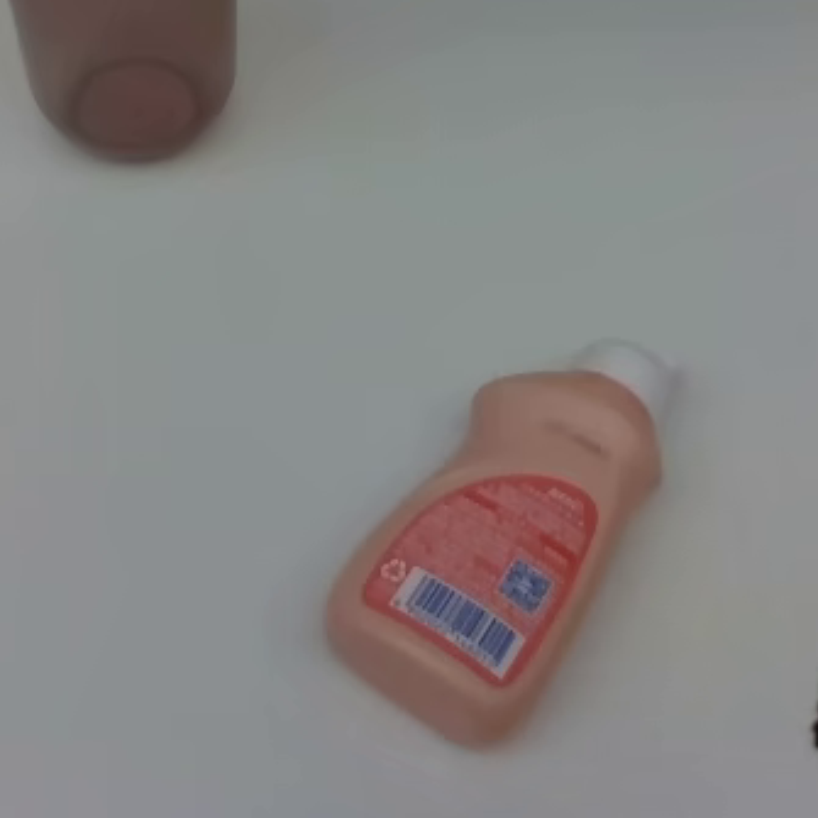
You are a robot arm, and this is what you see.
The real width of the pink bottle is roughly 0.05 metres.
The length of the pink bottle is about 0.12 metres.
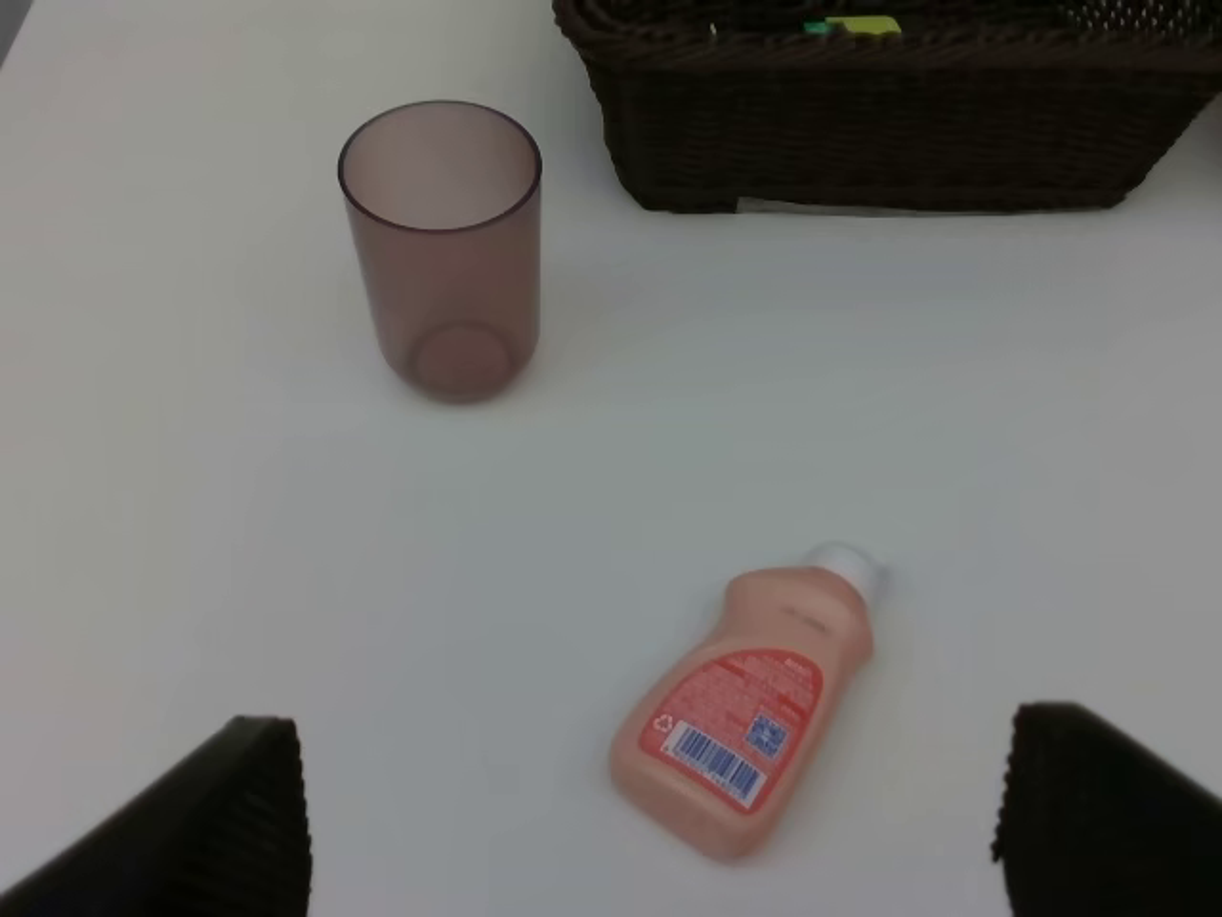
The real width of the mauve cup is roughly 0.06 metres.
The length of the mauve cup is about 0.11 metres.
